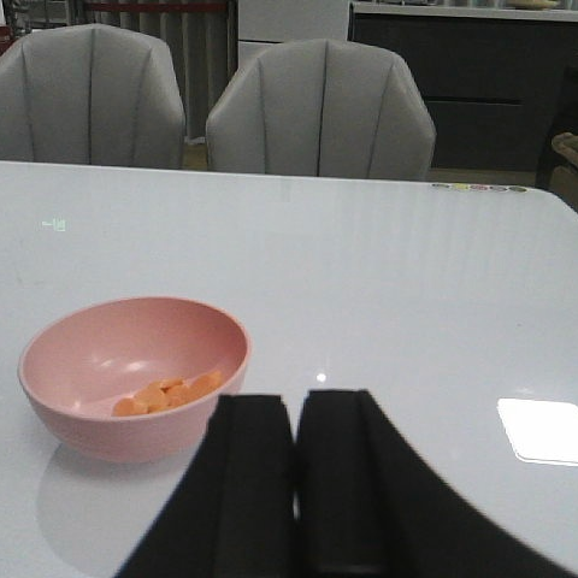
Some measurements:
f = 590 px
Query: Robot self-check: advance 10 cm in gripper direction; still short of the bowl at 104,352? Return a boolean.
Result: True
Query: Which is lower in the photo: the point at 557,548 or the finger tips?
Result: The point at 557,548
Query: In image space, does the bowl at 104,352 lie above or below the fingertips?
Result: Above
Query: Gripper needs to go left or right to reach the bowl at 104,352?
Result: Left
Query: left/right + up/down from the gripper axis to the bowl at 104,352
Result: 11.8 cm left, 10.9 cm down
